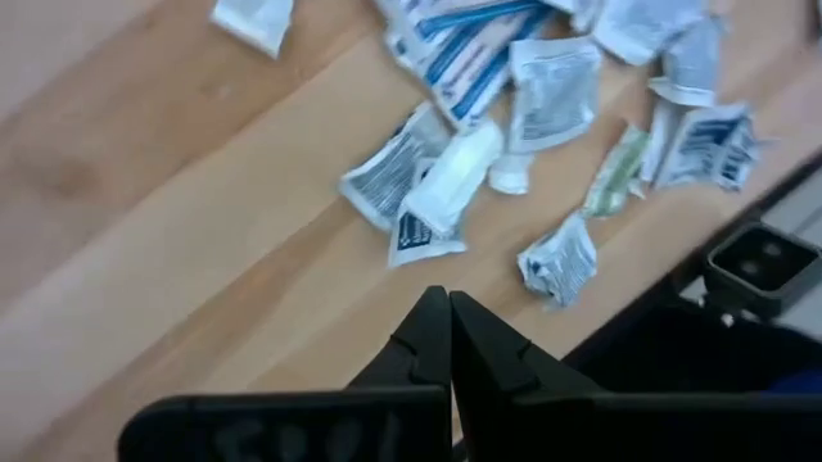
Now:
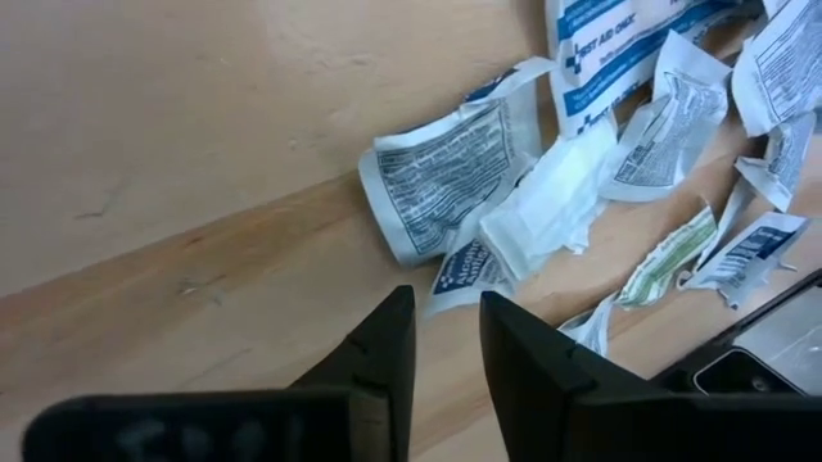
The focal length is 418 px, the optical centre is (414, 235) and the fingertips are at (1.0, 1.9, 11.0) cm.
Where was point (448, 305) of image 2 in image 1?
[414, 257]
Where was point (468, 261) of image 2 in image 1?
[418, 227]
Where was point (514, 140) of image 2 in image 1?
[432, 146]
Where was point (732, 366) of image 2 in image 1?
[748, 240]
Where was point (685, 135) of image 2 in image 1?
[571, 90]
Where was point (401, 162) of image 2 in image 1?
[365, 180]
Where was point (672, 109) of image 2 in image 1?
[536, 86]
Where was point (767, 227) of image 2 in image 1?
[705, 121]
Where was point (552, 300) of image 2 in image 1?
[522, 229]
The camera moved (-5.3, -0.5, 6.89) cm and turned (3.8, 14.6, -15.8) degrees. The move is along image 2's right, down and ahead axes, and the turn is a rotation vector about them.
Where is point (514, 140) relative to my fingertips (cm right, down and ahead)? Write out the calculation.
Match in image 1: (432, 146)
Lens distortion: small
With the camera's turn undone = (432, 146) rotated by (-3.8, -14.6, 15.8) degrees = (346, 167)
Parallax in x = 346 − 514 = -168 px
Pixels from centre = 346 − 414 = -68 px
Depth = (focal length × move right − pixels from centre × move ahead) ÷ parallax = (418 × (-5.3) − (-68) × 6.89) ÷ (-168) = (-2215.4 − (-468.52)) ÷ (-168) = -1746.88 ÷ (-168) = 10.4 cm
Right of the camera = (x − centre x) × depth ÷ focal length = (514 − 414) × 10.4 ÷ 418 = 2.5 cm
Down from the camera = (y − centre y) × depth ÷ focal length = (140 − 235) × 10.4 ÷ 418 = -2.4 cm
Offset = (right, down, depth) − fingertips = (2.5, -2.4, 10.4) − (1.0, 1.9, 11.0) = (1.5, -4.3, -0.6) cm
Between the fingers? no
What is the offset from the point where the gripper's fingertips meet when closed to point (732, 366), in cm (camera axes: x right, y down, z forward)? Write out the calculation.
Match in image 1: (748, 240)
Lens distortion: small
With the camera's turn undone = (748, 240) rotated by (-3.8, -14.6, 15.8) degrees = (588, 330)
Parallax in x = 588 − 732 = -144 px
Pixels from centre = 588 − 414 = 174 px
Depth = (focal length × move right − pixels from centre × move ahead) ÷ parallax = (418 × (-5.3) − 174 × 6.89) ÷ (-144) = (-2215.4 − 1198.86) ÷ (-144) = -3414.26 ÷ (-144) = 23.7 cm
Right of the camera ≈ 18.3 cm
Down from the camera ≈ 7.6 cm
Offset = (right, down, depth) − fingertips = (18.3, 7.6, 23.7) − (1.0, 1.9, 11.0) = (17.3, 5.7, 12.7) cm
Between the fingers? no
